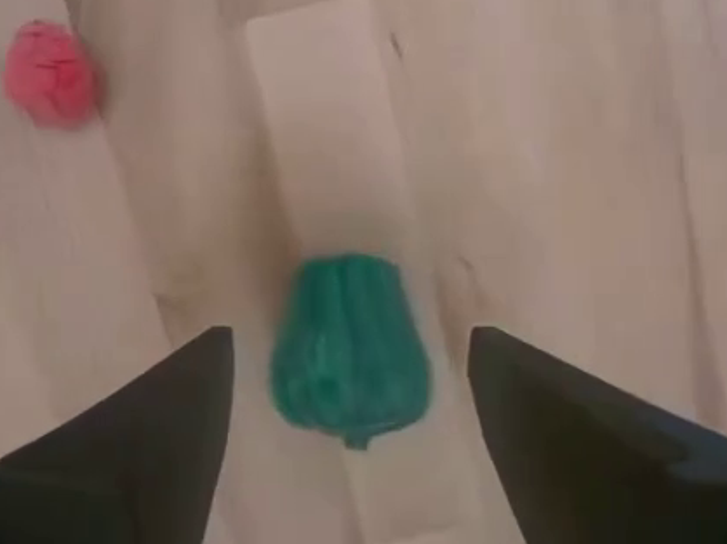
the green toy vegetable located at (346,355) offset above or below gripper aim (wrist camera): Down: 2.9 centimeters.
